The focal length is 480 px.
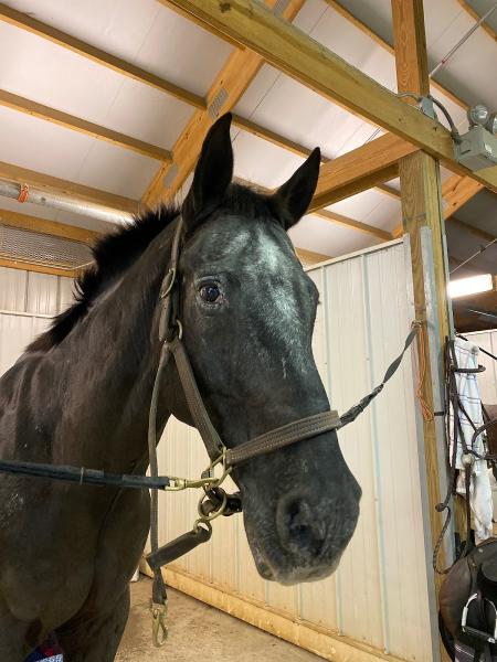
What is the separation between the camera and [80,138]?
4418 mm

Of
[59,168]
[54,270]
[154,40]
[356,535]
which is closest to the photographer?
[356,535]

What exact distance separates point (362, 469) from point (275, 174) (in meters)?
3.38

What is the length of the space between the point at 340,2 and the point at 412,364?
10.1 ft

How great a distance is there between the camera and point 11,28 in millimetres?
3455

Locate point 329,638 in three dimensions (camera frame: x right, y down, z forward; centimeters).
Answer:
(49, 185, 286)

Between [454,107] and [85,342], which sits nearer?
[85,342]

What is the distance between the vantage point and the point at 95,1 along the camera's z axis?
3.47 meters

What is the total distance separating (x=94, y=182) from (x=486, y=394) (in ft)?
17.0

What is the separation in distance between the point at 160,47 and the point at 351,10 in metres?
1.59

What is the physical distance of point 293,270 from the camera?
1.04 metres

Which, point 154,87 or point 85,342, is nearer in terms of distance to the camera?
point 85,342

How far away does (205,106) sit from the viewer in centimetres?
436

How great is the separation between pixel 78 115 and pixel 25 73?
0.52 meters

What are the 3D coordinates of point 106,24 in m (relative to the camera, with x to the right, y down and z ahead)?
(-1.08, -2.33, 3.61)

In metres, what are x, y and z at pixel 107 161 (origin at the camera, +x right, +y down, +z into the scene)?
(-1.39, -1.67, 4.70)

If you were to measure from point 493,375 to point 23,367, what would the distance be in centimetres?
566

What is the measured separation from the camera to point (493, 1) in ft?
13.1

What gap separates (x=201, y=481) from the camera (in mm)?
997

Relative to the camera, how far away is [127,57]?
12.7 ft

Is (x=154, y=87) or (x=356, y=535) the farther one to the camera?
(x=154, y=87)

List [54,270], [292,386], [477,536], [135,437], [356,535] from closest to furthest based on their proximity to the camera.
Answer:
[292,386]
[135,437]
[477,536]
[356,535]
[54,270]

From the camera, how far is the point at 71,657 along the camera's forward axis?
1.48 metres
